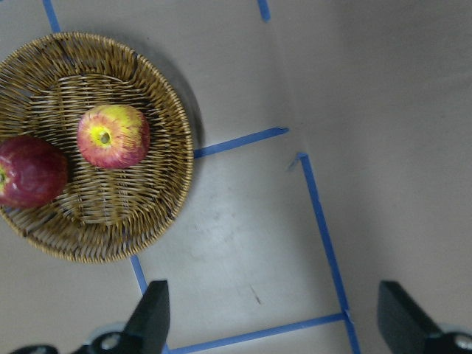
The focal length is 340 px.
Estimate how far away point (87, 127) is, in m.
0.338
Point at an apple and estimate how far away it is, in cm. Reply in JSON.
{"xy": [113, 130], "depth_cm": 33.4}
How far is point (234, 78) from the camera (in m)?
0.388
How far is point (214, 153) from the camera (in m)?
0.402
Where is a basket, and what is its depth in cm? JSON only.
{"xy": [110, 213], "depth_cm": 41.4}
